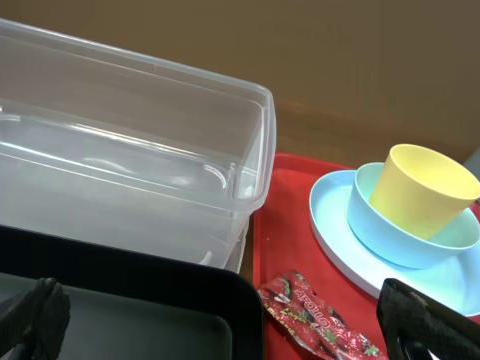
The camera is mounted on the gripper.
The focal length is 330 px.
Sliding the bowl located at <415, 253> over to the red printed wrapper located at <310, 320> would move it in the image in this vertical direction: down.
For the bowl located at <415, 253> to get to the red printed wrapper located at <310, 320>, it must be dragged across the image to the left.
